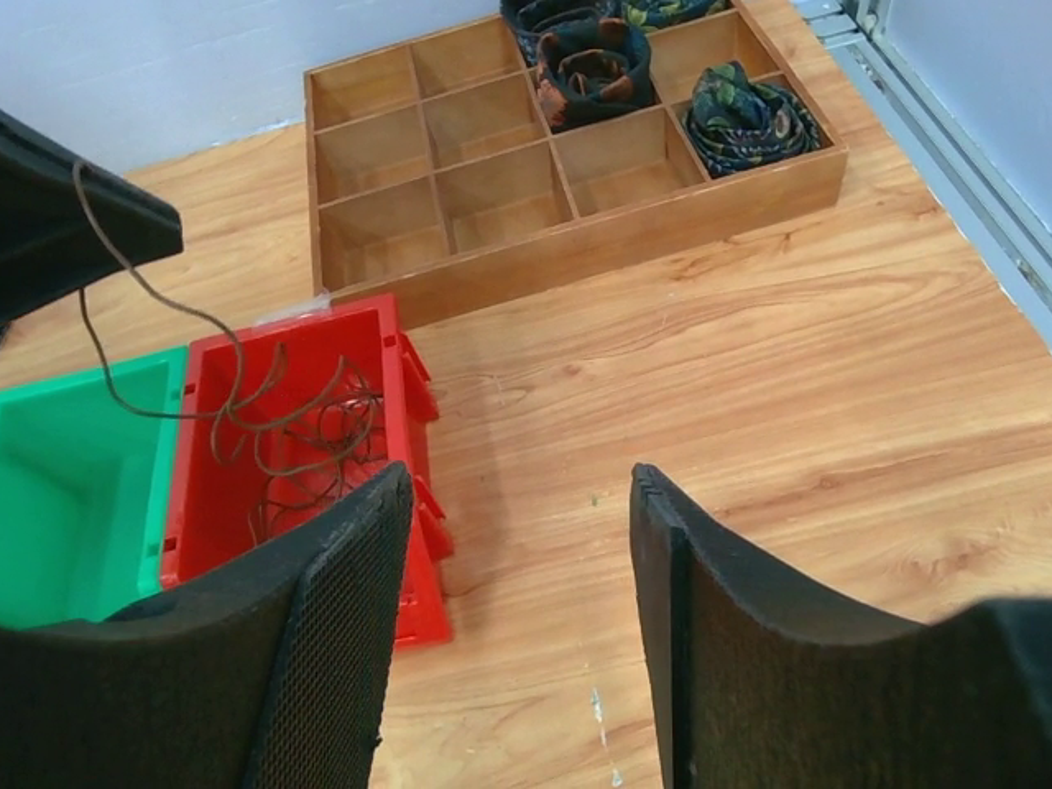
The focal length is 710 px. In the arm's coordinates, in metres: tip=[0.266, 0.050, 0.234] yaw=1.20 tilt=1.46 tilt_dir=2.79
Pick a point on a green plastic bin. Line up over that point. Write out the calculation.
Green plastic bin: at (46, 559)
Going straight down, the gripper lands at: (622, 693)
Gap right in the picture: about -0.320 m
Gap up in the picture: about 0.075 m
Picture right, in the arm's axes = (cos(yaw), sin(yaw)) = (cos(1.20), sin(1.20)) = (0.362, 0.932)
Picture up, in the arm's axes = (-sin(yaw), cos(yaw)) = (-0.932, 0.362)
Move = gap right * picture right + gap up * picture up = -0.320 * (0.362, 0.932) + 0.075 * (-0.932, 0.362) = (-0.186, -0.271) m
Goal = tip + move = (0.266, 0.050) + (-0.186, -0.271) = (0.080, -0.221) m
Distance to move = sqrt((-0.186)^2 + (-0.271)^2) = 0.329 m
Lined up already (within 0.02 m)? 0.329 >= 0.02, so no
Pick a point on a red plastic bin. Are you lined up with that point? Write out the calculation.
Red plastic bin: at (221, 489)
Going straight down, the gripper lands at: (622, 693)
Gap right in the picture: about -0.201 m
Gap up in the picture: about 0.097 m
Picture right, in the arm's axes = (cos(yaw), sin(yaw)) = (cos(1.20), sin(1.20)) = (0.362, 0.932)
Picture up, in the arm's axes = (-sin(yaw), cos(yaw)) = (-0.932, 0.362)
Move = gap right * picture right + gap up * picture up = -0.201 * (0.362, 0.932) + 0.097 * (-0.932, 0.362) = (-0.163, -0.152) m
Goal = tip + move = (0.266, 0.050) + (-0.163, -0.152) = (0.103, -0.102) m
Distance to move = sqrt((-0.163)^2 + (-0.152)^2) = 0.223 m
Lined up (within 0.02 m)? 0.223 >= 0.02, so no
